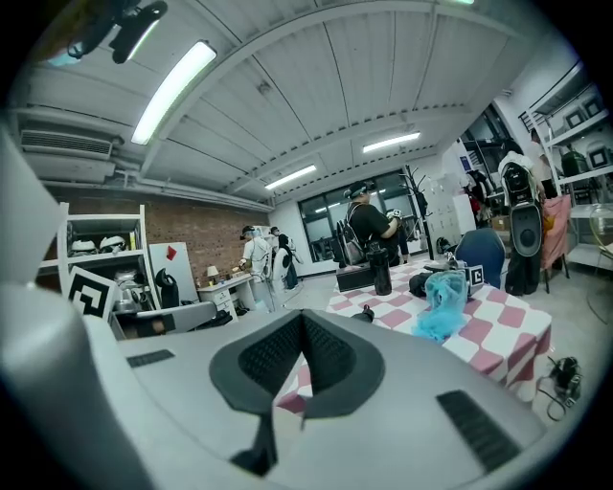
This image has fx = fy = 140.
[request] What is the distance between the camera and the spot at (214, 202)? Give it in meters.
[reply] Close to 2.892 m.
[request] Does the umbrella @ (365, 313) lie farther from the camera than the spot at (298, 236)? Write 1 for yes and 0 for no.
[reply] 0
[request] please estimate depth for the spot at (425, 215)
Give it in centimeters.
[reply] Roughly 159.5 cm from the viewpoint.
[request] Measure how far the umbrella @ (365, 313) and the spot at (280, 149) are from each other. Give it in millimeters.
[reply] They're about 2953 mm apart.
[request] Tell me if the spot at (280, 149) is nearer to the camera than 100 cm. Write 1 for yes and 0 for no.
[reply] 0
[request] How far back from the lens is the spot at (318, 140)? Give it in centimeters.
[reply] The spot at (318, 140) sits about 238.9 cm away.
